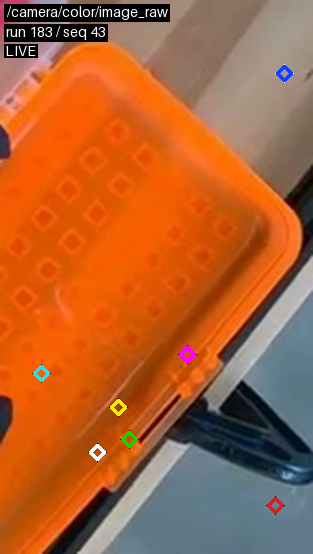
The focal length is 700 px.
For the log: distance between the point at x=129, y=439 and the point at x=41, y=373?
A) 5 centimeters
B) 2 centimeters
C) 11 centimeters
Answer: A
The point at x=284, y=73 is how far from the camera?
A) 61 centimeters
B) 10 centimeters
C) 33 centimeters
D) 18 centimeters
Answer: C
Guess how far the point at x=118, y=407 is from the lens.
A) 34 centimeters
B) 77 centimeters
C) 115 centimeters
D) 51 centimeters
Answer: A
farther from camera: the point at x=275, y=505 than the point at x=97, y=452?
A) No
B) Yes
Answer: B
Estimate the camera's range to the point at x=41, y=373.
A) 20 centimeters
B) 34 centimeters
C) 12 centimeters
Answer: B
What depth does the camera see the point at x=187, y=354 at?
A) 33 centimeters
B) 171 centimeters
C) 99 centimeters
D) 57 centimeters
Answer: A
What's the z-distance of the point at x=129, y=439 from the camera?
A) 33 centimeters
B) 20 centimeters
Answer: A
